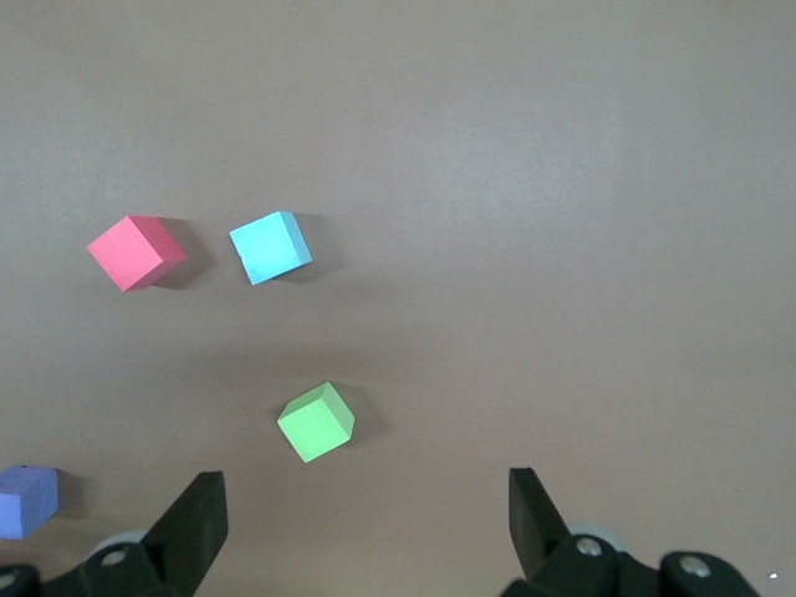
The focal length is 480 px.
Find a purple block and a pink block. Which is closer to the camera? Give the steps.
Purple block: at (29, 488), depth ≈ 56.6 cm
Pink block: at (137, 251), depth ≈ 50.5 cm
Compare the depths: 50.5 < 56.6
Answer: pink block
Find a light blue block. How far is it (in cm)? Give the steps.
Position in the image: (269, 245)
Opposite edges: (259, 219), (282, 272)
Span in the image = √((282 − 259)² + (272 − 219)²) = 58 px
Real span ≈ 6.0 cm
Distance from the camera = focal length × real span ÷ span in the image = 480 × 6.0 ÷ 58 = 49.7 cm
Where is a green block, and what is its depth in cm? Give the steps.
Position in the image: (316, 422)
Opposite edges: (289, 439), (345, 405)
Span in the image = √((345 − 289)² + (439 − 405)²) = 66 px
Real span ≈ 7.4 cm
Distance from the camera = focal length × real span ÷ span in the image = 480 × 7.4 ÷ 66 = 53.8 cm
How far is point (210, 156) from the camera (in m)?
0.55
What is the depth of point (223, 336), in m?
0.58
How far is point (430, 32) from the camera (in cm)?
52.3
